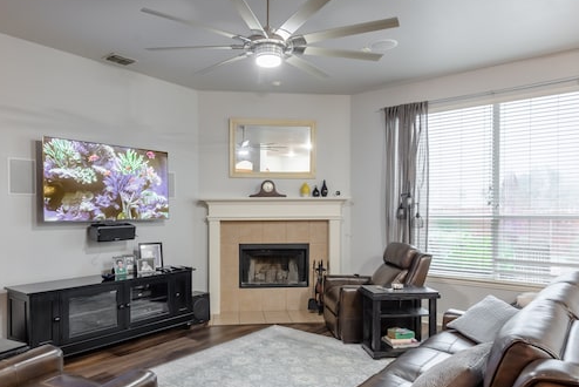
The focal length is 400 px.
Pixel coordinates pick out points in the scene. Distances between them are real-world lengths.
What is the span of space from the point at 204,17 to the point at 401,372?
2.99m

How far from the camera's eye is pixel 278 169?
17.9ft

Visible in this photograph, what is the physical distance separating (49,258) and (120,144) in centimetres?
144

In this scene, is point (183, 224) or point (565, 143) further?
point (183, 224)

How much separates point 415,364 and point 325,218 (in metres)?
3.18

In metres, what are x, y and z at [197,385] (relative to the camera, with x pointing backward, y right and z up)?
(-2.87, -0.69, -1.44)

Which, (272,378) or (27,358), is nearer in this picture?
(27,358)

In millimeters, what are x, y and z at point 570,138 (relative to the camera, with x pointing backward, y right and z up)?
(-4165, 2806, 537)

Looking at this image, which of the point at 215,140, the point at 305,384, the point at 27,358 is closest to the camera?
the point at 27,358

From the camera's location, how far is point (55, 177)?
145 inches

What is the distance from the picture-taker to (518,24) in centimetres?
352

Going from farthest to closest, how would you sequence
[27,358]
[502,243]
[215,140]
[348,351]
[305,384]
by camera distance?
1. [215,140]
2. [502,243]
3. [348,351]
4. [305,384]
5. [27,358]

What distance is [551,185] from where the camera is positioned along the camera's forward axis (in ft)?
13.9

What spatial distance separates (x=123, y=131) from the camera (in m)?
4.48

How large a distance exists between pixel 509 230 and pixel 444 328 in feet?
6.40

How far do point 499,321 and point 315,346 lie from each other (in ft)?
5.87

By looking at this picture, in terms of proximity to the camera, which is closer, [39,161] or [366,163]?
[39,161]

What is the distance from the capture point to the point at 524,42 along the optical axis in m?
3.92

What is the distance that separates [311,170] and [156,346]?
2986 millimetres

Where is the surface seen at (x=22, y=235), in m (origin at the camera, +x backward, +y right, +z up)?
(-3.55, -2.49, -0.39)

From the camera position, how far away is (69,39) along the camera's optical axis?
11.9 feet

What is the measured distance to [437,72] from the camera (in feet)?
15.6

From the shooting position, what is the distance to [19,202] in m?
3.55
